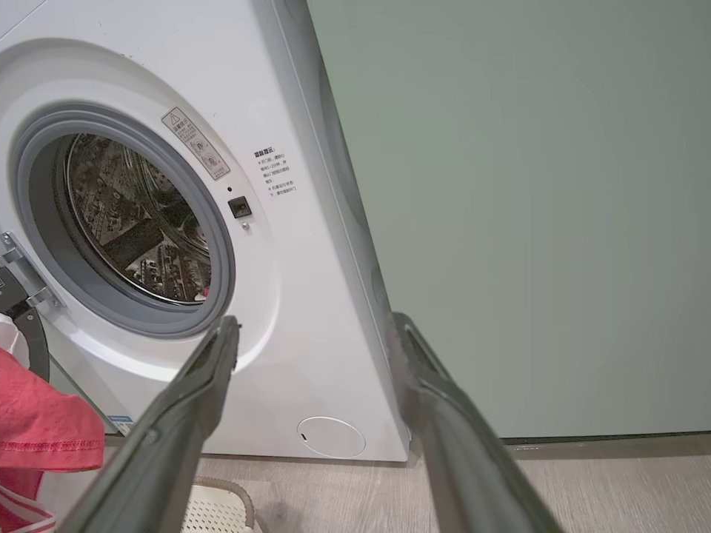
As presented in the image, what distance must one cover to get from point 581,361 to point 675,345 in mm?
88

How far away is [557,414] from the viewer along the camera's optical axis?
488 millimetres

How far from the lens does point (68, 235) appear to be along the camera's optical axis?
1.672 ft

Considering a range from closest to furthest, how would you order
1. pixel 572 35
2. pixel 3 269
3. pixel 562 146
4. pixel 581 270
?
pixel 572 35 → pixel 562 146 → pixel 581 270 → pixel 3 269

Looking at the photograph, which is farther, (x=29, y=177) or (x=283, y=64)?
(x=29, y=177)

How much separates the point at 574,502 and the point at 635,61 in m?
0.526

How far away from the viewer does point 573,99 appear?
30.3 cm

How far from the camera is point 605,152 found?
1.054 ft

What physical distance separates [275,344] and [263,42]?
13.91 inches

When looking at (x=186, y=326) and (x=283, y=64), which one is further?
(x=186, y=326)

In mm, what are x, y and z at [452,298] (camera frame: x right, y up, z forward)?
(106, -36, 413)

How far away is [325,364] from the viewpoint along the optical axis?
48.9 cm

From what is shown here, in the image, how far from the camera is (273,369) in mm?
512

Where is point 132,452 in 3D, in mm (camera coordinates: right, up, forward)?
(-38, -32, 57)

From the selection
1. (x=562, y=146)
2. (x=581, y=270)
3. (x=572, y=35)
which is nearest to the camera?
(x=572, y=35)

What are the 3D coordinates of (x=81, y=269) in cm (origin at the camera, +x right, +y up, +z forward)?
(-43.6, -0.4, 52.4)

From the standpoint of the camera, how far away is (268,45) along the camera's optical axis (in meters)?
0.298

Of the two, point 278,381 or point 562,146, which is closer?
point 562,146

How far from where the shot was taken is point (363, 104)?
0.319 metres

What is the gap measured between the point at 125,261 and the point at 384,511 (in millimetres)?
575

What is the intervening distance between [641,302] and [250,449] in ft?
2.021

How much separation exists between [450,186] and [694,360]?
33.3 centimetres

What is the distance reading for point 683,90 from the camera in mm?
293
